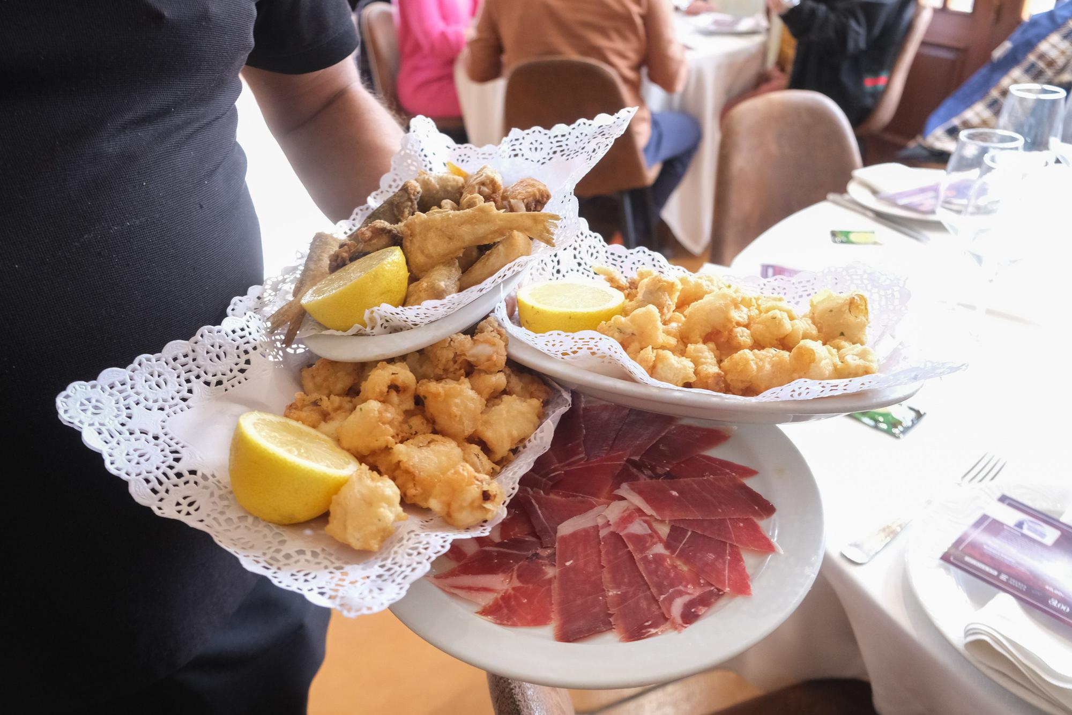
**Question:** Which of the fork and the white paper doily @ (193, 451) is at the greater distance from the camera?
**Answer:** the fork

**Question:** Of the lemon wedge @ (285, 468) and the cured ham slice @ (697, 498), which lies nearer to the camera?
**Answer:** the lemon wedge

**Question:** Give me the direct distance from the white paper doily @ (193, 451) to the cured ham slice @ (697, 498).
**Answer:** around 321 millimetres

**Question:** From the camera, how far is the white round plate @ (661, 647)?
**Answer:** around 511 millimetres

**Question:** Is it the case that the surface at (1052, 360) is closer to the camera than the surface at (131, 268)? (yes/no)
**Answer:** no

**Question:** How far back from the lens is the surface at (692, 527)?
**Answer:** around 587 millimetres

**Question:** If you stretched a string from the surface at (536, 554) straight to the fork @ (899, 523), how long would it be?
**Answer:** around 268 millimetres

**Question:** Depth to the surface at (536, 554), please.
**Answer:** around 581 millimetres

